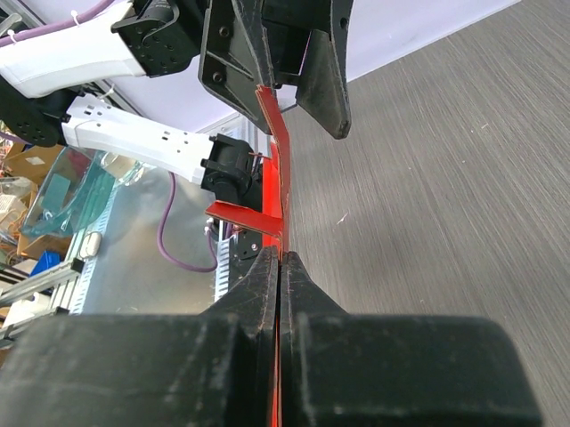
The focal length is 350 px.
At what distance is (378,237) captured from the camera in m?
0.484

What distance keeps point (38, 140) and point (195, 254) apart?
297mm

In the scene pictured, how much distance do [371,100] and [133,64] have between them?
425 millimetres

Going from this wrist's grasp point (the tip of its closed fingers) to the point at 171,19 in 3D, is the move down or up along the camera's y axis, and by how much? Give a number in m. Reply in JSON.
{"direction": "up", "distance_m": 0.195}

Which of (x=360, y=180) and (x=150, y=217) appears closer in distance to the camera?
(x=360, y=180)

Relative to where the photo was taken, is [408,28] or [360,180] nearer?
[360,180]

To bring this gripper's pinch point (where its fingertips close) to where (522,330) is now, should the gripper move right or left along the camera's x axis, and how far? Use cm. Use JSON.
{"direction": "right", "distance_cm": 24.2}

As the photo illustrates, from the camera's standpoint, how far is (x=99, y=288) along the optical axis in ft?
2.363

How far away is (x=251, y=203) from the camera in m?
0.551

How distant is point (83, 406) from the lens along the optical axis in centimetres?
2.9

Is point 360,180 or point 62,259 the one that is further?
point 62,259

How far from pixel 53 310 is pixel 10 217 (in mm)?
2703

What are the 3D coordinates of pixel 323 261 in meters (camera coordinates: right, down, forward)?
(0.054, 0.070, 0.503)

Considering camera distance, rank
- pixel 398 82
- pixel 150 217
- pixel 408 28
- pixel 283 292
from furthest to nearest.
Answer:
pixel 150 217, pixel 408 28, pixel 398 82, pixel 283 292

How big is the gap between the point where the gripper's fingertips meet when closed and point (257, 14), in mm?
149

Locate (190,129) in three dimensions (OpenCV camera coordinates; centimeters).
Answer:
(-23.6, -20.6, 85.4)

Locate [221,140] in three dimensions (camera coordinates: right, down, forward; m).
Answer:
(-0.096, -0.108, 0.514)

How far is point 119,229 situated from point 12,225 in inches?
104.53

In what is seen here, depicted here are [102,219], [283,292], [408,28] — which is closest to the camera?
[283,292]

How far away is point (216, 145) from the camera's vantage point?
0.515 meters

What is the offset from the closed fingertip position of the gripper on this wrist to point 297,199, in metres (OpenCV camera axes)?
(0.022, -0.041, 0.442)

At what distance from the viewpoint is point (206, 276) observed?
0.595 metres

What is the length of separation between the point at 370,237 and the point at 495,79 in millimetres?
317

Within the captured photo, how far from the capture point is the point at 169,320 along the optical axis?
3.4cm

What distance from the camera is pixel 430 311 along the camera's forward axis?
0.401 m

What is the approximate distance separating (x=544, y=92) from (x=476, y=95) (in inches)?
3.33

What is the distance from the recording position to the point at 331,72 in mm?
231
